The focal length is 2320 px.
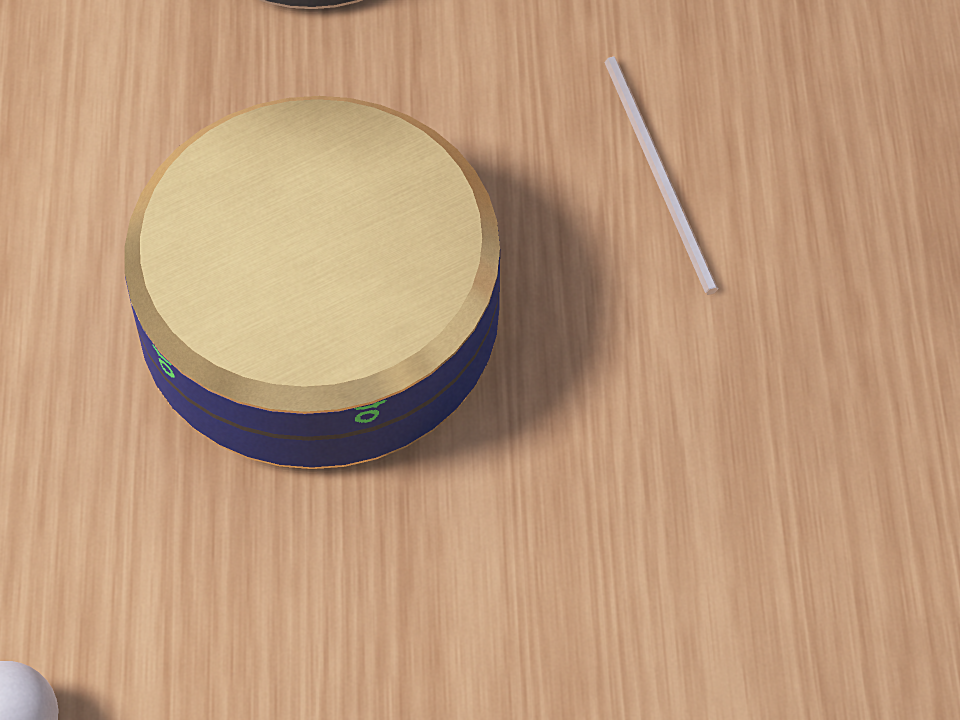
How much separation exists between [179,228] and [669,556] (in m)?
0.133

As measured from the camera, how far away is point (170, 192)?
52.8 cm

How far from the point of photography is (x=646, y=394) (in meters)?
0.542

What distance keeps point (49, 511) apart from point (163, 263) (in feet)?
0.205

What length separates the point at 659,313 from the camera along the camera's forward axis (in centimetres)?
55.3

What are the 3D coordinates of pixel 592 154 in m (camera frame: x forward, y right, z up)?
(0.577, 0.028, 0.051)

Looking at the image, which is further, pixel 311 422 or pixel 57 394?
pixel 57 394

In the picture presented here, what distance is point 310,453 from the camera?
1.709ft

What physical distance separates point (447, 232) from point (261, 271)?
0.043 metres

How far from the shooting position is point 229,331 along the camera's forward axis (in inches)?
20.08

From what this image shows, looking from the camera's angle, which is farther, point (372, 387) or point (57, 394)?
point (57, 394)

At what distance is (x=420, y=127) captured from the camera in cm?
53.9

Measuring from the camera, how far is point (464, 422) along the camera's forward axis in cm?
53.9

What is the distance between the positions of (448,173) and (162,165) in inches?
2.61

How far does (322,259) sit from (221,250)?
0.075 ft

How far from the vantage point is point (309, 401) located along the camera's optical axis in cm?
50.4

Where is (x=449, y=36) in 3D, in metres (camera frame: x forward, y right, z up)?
(0.595, -0.008, 0.083)

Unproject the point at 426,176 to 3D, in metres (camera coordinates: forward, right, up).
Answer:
(0.531, -0.012, 0.042)

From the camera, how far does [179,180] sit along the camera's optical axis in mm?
530

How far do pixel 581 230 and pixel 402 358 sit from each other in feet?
0.257
